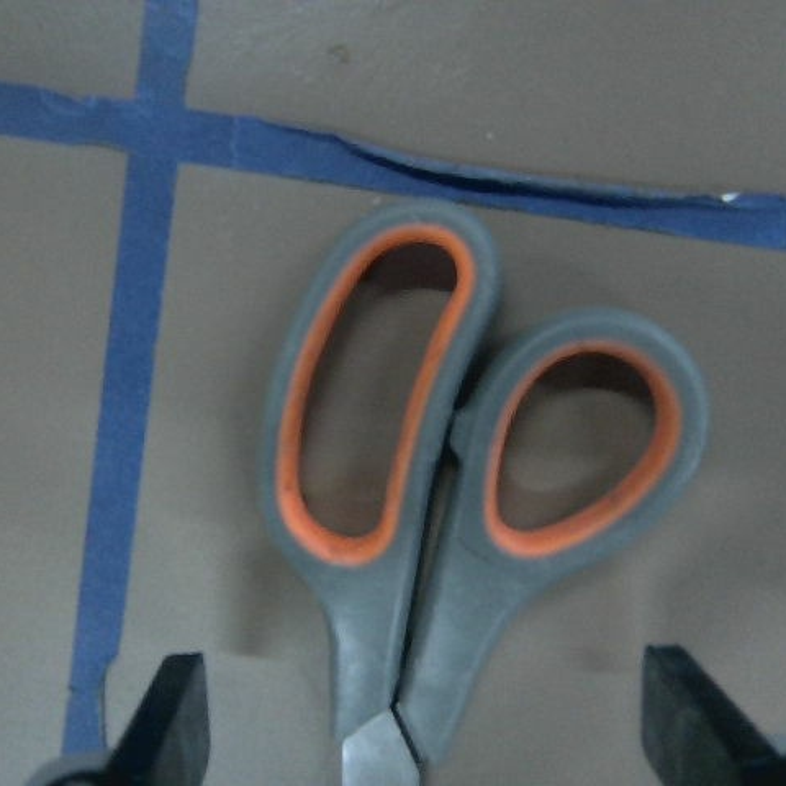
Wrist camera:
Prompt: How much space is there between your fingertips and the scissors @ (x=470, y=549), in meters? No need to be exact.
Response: roughly 0.04 meters

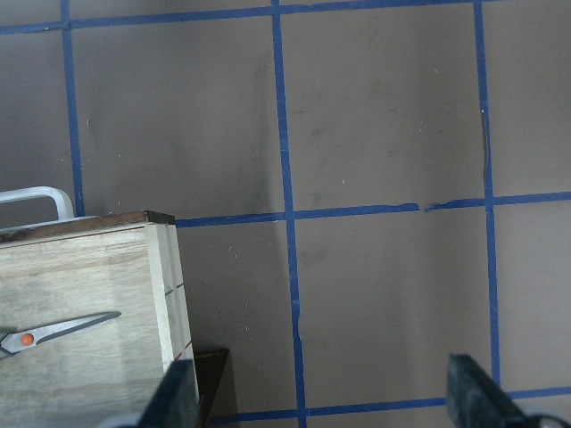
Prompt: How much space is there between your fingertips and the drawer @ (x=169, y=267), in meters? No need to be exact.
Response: roughly 0.21 meters

